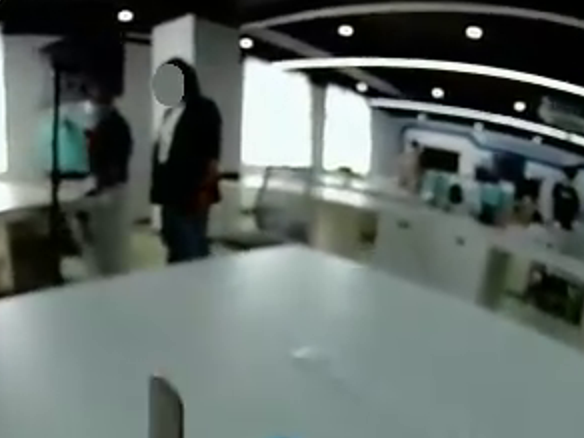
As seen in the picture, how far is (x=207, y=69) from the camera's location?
11.880ft

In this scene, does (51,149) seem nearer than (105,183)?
Yes

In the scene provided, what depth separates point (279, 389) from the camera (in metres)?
0.47

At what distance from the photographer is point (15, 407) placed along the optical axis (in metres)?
0.34

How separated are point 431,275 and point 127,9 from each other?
3.45m

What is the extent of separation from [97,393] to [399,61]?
4814 mm

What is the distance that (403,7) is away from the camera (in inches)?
127.67

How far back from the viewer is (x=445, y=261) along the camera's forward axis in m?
2.43

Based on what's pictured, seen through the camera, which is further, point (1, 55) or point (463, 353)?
point (1, 55)

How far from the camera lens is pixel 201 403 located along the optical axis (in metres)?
0.42

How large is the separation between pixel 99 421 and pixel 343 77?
5.68 meters

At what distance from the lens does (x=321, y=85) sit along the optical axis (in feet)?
17.62

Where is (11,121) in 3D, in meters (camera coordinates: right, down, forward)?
(-2.513, -1.098, 3.326)

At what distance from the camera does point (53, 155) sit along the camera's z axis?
1678mm

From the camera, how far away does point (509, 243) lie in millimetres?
2344

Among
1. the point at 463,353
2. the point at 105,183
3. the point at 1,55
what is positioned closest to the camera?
the point at 463,353

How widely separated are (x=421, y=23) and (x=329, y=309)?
387.7 centimetres

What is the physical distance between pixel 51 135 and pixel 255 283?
4.776 ft

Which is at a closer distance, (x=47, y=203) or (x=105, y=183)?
(x=47, y=203)

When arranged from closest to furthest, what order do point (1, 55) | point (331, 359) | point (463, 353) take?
1. point (331, 359)
2. point (463, 353)
3. point (1, 55)

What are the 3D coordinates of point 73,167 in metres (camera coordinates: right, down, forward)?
(-0.954, -0.275, 1.727)

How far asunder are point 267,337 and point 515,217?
4.58 metres

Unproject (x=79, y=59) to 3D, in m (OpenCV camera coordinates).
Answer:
(-0.867, -0.774, 1.646)
